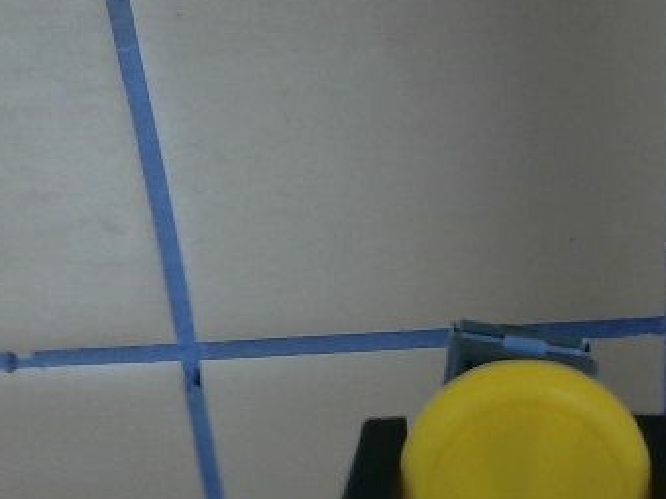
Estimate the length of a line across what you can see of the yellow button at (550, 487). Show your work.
Actual size ~ 3.8 cm
Edges: (403, 487), (649, 487)
Apparent size = 649 - 403 = 246 px
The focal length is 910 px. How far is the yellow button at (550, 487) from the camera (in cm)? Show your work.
Depth = focal length * actual size / apparent size = 910 * 3.8 / 246 = 14.1 cm
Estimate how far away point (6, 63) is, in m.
0.406
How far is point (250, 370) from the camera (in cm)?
45.7
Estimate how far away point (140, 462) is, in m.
0.480
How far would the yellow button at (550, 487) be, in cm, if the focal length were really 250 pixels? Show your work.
Depth = focal length * actual size / apparent size = 250 * 3.8 / 246 = 3.9 cm
